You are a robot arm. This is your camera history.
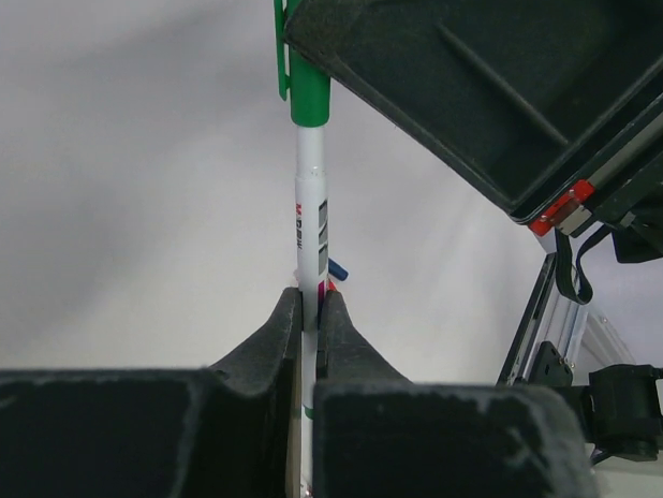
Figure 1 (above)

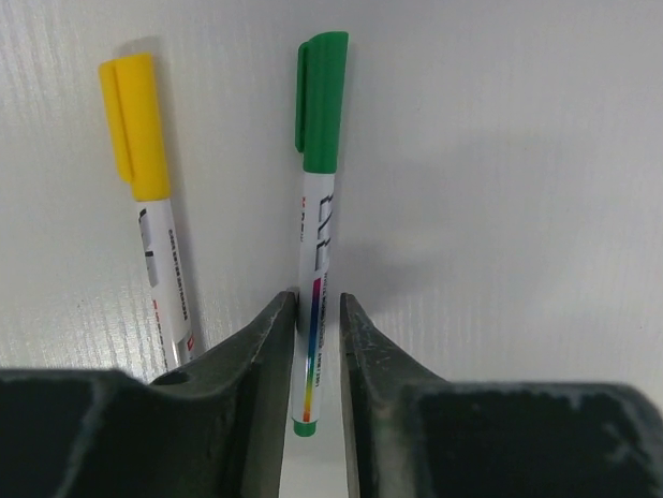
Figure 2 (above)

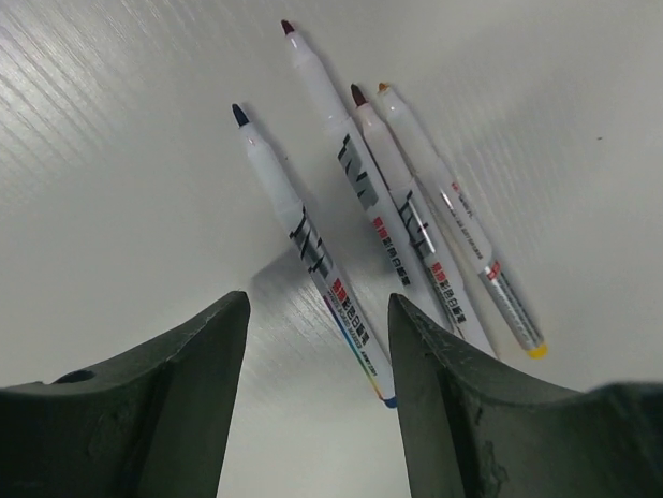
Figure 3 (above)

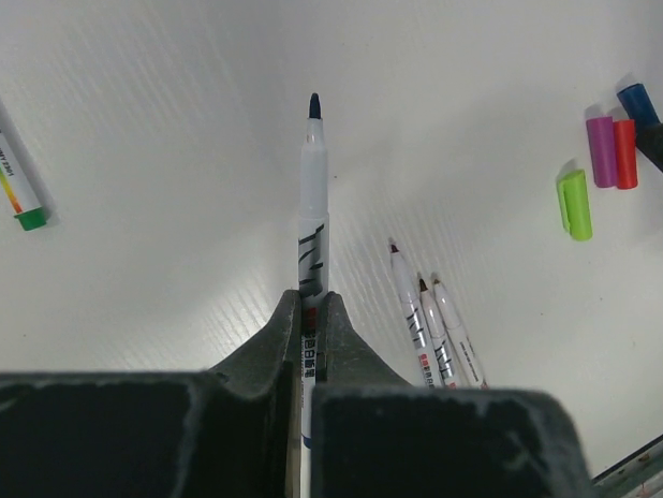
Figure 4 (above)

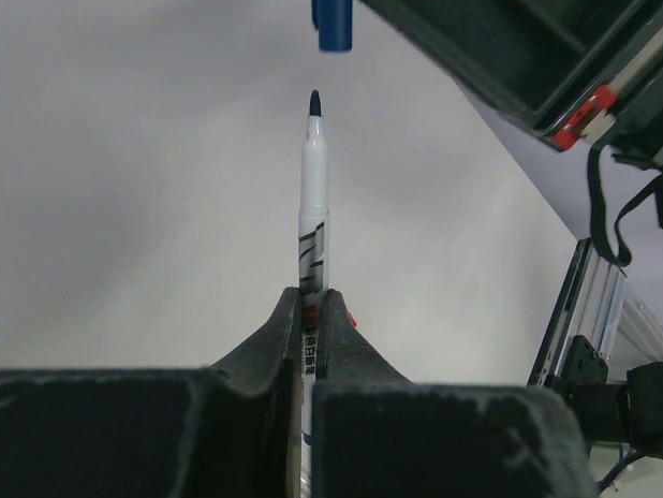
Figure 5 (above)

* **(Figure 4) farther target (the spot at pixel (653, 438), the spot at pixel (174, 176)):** The spot at pixel (653, 438).
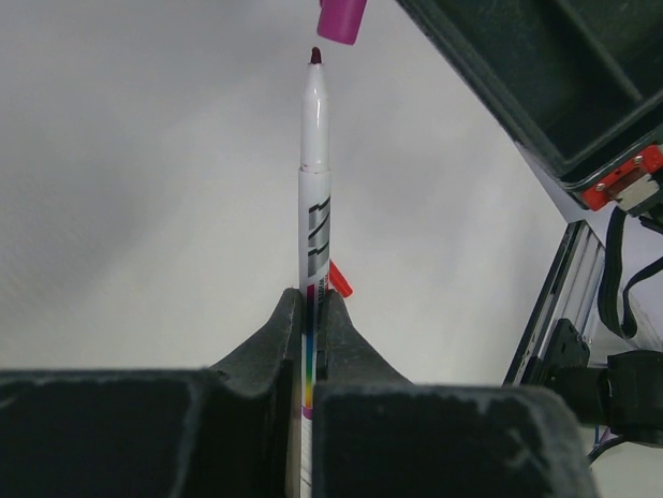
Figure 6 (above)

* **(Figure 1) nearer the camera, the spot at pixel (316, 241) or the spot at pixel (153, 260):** The spot at pixel (316, 241).
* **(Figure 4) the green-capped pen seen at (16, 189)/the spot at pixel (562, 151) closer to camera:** The green-capped pen seen at (16, 189).
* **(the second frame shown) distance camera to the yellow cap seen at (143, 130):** 12.0cm.
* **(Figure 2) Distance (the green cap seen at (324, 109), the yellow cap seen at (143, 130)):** 5.3cm.
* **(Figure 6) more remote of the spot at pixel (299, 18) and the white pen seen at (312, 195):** The spot at pixel (299, 18).
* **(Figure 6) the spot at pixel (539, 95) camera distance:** 10.2cm.
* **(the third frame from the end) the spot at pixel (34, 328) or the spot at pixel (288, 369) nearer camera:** The spot at pixel (288, 369).
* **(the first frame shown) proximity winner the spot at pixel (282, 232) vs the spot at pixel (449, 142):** The spot at pixel (449, 142).
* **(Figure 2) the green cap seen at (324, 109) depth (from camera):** 12.9cm.
